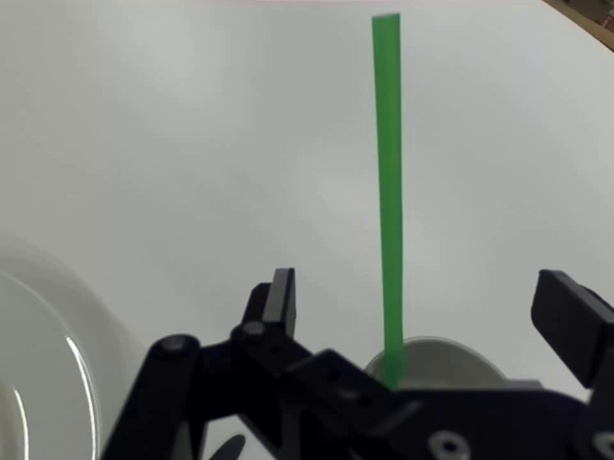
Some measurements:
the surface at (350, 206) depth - 370 mm
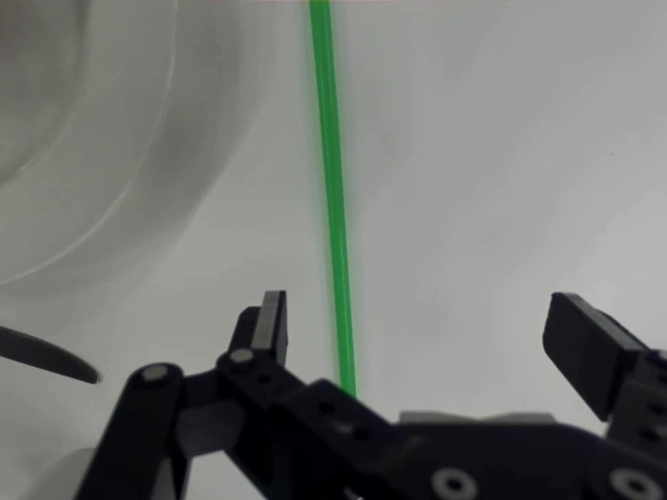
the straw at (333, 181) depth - 222 mm
